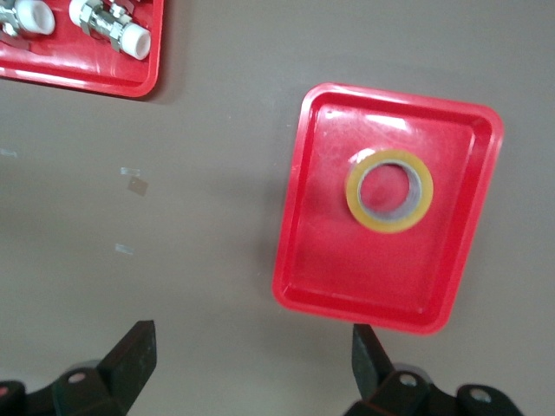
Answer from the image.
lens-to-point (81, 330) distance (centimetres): 60
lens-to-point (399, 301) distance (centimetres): 52
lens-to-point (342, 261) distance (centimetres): 52
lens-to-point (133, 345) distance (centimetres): 13
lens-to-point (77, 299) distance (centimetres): 59
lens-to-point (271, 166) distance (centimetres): 50
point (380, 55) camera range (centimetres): 45
